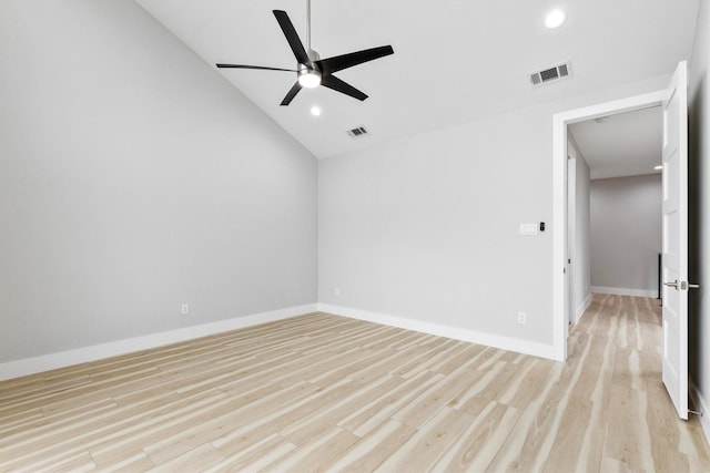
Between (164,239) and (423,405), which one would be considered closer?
(423,405)

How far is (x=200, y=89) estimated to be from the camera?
4211 millimetres

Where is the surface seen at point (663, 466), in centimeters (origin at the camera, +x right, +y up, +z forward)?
(162, -121, 174)

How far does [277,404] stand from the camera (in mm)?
2424

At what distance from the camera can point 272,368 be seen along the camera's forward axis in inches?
123

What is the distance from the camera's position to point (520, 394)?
258 cm

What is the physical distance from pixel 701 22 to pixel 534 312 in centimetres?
259

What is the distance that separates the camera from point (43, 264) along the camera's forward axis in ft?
9.99

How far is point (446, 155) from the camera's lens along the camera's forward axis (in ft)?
13.6

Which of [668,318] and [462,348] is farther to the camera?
[462,348]

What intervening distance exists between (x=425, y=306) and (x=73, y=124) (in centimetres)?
431

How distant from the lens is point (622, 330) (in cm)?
442

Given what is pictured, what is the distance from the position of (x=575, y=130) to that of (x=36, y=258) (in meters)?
6.22

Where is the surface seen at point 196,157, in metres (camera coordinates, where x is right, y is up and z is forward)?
(-1.97, 0.98, 4.15)

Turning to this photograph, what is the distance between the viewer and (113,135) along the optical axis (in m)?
3.48

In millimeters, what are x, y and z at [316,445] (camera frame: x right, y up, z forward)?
(-221, -1213, 1926)

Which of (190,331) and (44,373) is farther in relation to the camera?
(190,331)

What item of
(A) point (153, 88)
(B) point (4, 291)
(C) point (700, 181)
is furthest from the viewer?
(A) point (153, 88)

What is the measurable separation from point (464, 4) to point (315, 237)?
384 cm

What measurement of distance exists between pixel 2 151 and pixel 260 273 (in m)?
2.85

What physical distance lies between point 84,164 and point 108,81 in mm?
915

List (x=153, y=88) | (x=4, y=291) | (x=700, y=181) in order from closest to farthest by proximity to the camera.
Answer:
(x=700, y=181) < (x=4, y=291) < (x=153, y=88)

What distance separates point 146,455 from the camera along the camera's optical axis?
72.1 inches
